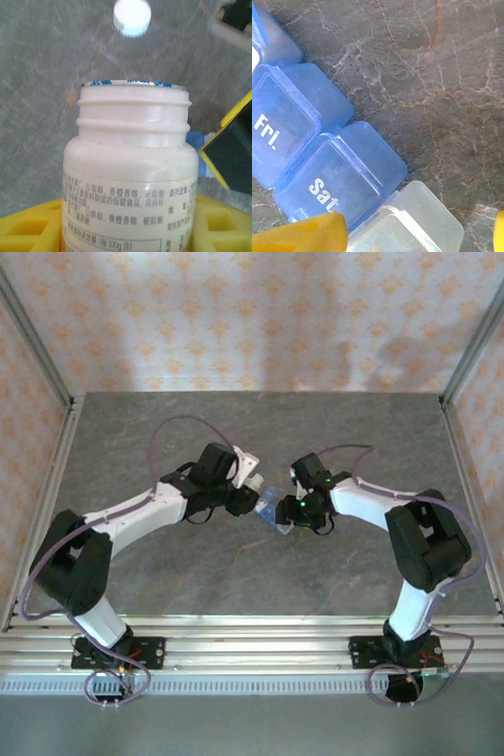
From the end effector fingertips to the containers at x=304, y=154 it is 43 mm.
